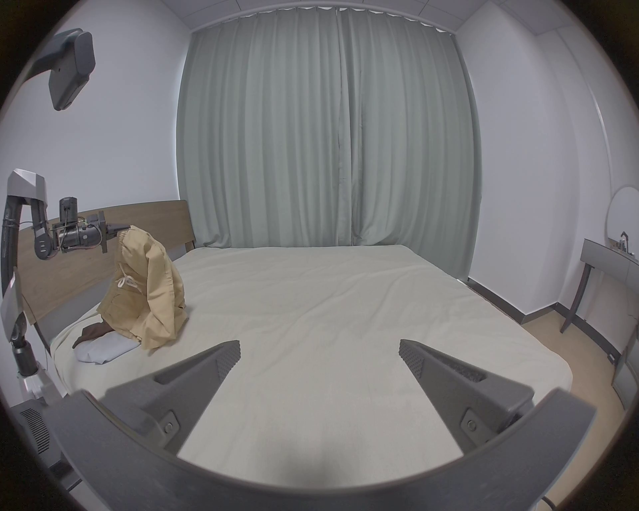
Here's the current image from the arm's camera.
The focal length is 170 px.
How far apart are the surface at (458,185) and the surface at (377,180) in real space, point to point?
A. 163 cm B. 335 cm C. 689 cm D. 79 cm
D.
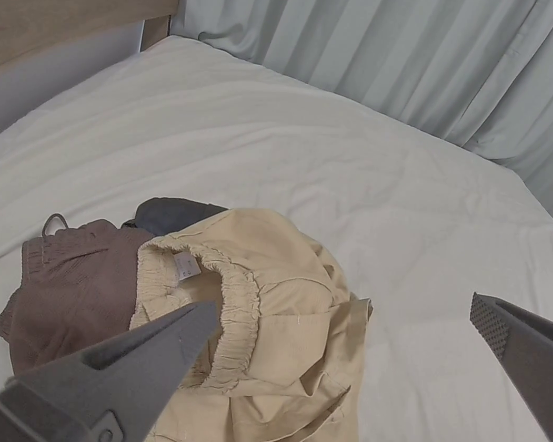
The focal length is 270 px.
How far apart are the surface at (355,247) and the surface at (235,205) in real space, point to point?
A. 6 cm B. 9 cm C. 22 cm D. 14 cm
C.
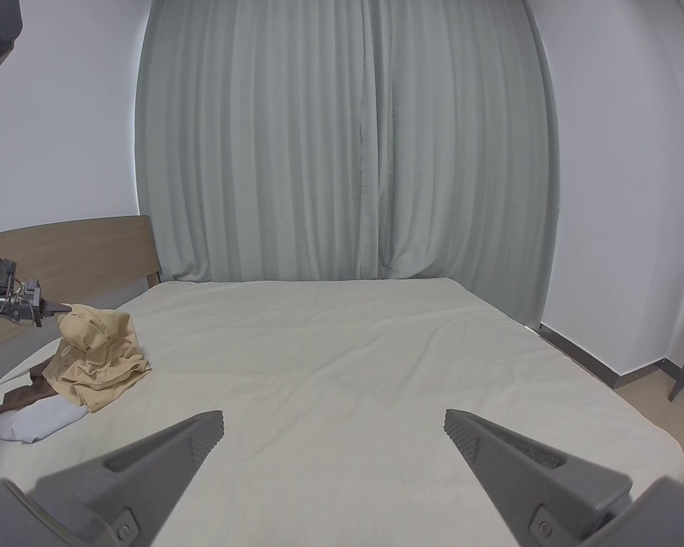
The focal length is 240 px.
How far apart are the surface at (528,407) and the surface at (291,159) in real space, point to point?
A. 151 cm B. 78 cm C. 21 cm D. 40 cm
A.
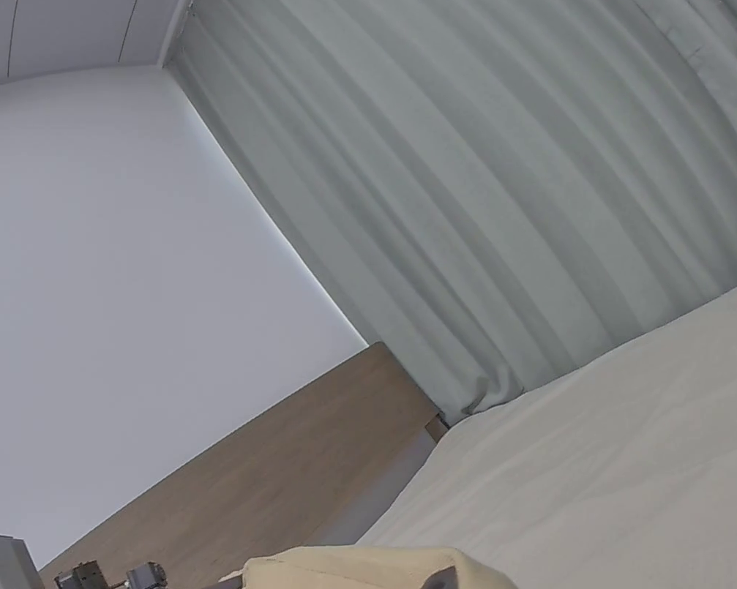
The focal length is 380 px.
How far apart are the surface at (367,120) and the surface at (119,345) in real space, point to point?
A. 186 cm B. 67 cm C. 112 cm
C.
